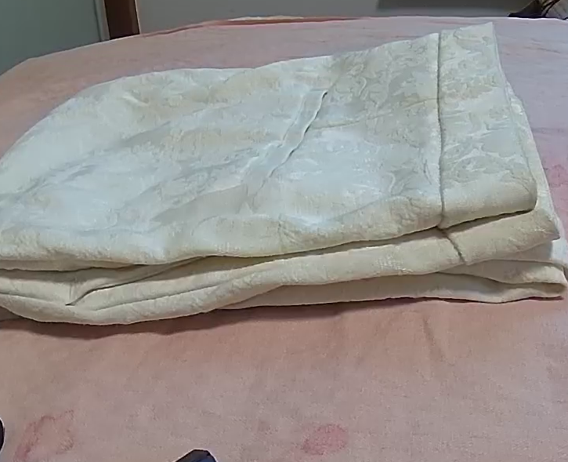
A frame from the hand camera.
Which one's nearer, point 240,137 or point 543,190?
Weighing point 240,137 against point 543,190 for camera distance, the nearer is point 543,190.
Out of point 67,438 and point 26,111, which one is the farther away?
Of the two, point 67,438 and point 26,111, the farther is point 26,111.
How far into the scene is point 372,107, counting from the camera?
Seen from the camera, point 372,107 lies at a depth of 27.7 cm.
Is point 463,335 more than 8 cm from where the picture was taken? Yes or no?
yes
